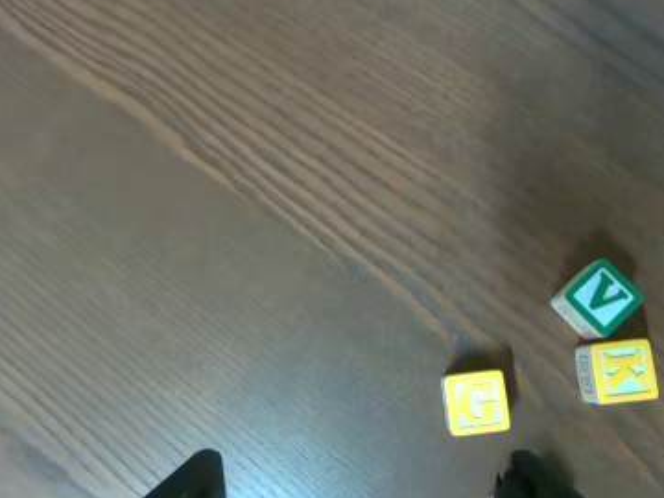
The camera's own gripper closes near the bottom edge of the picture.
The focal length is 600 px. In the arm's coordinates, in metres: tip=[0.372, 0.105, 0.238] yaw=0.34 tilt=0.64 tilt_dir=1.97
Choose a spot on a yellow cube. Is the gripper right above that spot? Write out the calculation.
Yellow cube: pixel (473, 391)
Going straight down, the gripper lands at: (373, 413)
Gap right in the picture ≈ 0.051 m
Gap up in the picture ≈ 0.013 m
Picture right, in the arm's axes = (cos(yaw), sin(yaw)) = (cos(0.34), sin(0.34)) = (0.943, 0.333)
Picture up, in the arm's axes = (-sin(yaw), cos(yaw)) = (-0.333, 0.943)
Move = gap right × picture right + gap up × picture up = 0.051 × (0.943, 0.333) + 0.013 × (-0.333, 0.943) = (0.044, 0.029) m
Target = tip + move = (0.372, 0.105) + (0.044, 0.029) = (0.416, 0.134) m
Distance to move = √(0.044² + 0.029²) = 0.053 m
Lined up (within 0.02 m)? 0.053 ≥ 0.02, so no
